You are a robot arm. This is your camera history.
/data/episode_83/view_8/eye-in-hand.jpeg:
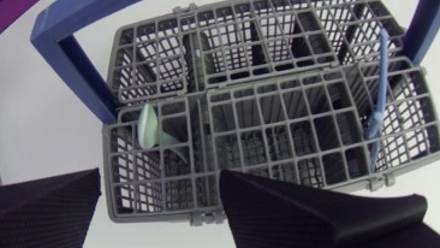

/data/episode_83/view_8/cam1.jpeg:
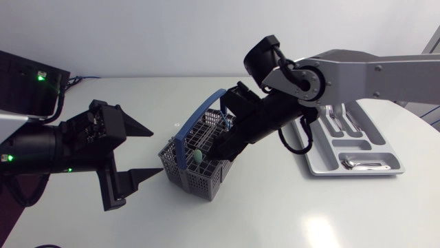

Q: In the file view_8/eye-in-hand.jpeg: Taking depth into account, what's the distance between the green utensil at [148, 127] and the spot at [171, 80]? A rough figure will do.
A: Roughly 4 cm.
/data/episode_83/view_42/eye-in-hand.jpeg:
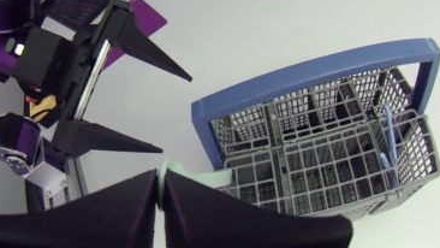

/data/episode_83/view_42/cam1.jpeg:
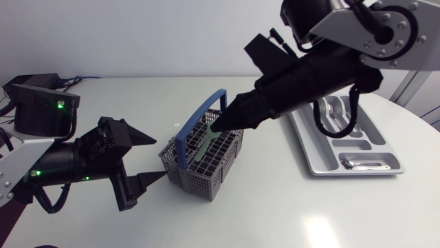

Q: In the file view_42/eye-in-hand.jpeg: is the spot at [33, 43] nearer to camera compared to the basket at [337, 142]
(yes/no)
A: Yes
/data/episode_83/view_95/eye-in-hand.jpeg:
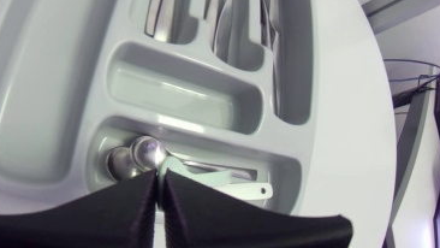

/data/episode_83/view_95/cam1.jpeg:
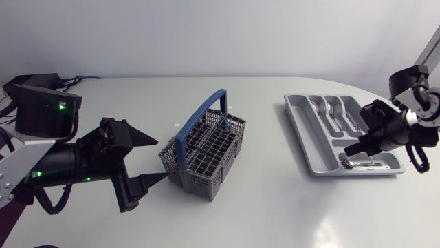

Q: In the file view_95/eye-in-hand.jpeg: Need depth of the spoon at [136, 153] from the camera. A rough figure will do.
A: Roughly 18 cm from the viewpoint.
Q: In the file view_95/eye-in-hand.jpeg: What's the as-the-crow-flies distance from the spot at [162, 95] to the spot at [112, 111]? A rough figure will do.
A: The distance is about 6 cm.
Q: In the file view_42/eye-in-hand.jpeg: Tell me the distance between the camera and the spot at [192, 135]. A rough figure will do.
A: About 44 cm.
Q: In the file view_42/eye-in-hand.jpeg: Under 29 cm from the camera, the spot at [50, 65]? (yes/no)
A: Yes
